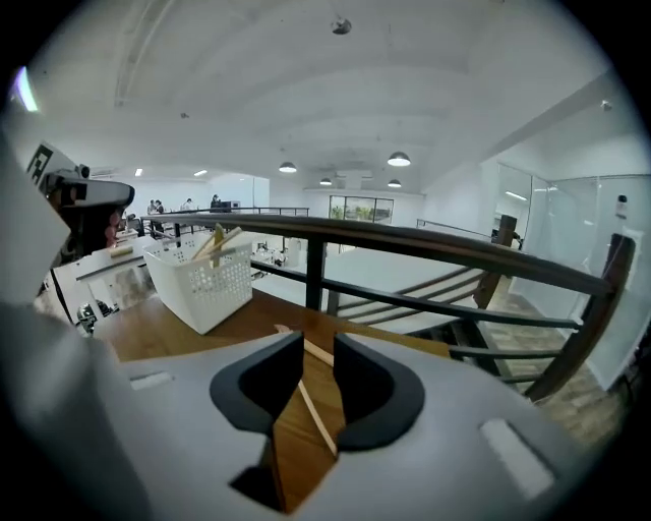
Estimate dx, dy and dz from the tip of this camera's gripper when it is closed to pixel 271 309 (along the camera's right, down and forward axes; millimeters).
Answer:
(-159, 123, 372)

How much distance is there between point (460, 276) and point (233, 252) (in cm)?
224.6

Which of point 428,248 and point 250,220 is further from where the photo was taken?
point 250,220

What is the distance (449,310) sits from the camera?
0.404 m

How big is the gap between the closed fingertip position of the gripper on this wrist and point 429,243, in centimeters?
40.4

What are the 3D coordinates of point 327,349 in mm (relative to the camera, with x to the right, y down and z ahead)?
(14, 231, 346)

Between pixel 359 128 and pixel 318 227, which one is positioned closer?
pixel 318 227

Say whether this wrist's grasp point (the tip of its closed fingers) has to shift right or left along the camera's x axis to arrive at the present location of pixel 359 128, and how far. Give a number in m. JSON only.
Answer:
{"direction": "right", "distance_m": 1.055}

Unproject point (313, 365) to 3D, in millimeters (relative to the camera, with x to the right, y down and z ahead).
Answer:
(-17, 247, 304)

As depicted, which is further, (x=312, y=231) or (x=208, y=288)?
(x=312, y=231)

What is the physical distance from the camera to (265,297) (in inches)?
21.26

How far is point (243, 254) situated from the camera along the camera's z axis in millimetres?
438

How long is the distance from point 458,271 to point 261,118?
5.306m

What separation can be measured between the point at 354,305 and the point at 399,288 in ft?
2.220

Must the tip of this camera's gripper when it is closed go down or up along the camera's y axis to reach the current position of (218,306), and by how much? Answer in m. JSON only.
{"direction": "down", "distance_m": 0.088}

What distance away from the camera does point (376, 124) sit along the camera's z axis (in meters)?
3.114

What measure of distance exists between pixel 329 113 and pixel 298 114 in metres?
0.776

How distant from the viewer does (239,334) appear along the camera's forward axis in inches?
14.30

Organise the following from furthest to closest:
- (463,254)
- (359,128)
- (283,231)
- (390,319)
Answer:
1. (359,128)
2. (390,319)
3. (283,231)
4. (463,254)

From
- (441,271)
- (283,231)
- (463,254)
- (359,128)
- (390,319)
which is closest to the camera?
(463,254)

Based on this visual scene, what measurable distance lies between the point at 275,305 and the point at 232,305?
140 mm

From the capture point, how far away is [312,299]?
0.599 m

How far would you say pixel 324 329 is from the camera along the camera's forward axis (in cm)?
41.4

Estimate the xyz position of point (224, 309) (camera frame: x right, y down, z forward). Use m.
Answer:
(-0.286, 0.158, 0.397)

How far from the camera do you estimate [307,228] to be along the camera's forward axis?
1.656 feet

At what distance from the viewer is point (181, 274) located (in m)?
0.258

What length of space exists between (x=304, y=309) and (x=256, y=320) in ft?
0.508
